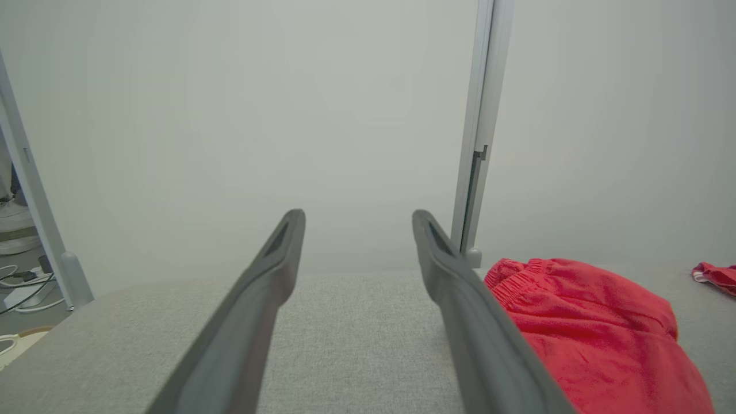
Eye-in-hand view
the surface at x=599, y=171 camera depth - 65.2 cm.
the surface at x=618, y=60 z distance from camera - 56.7 cm.
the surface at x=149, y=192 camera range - 62.5 cm.
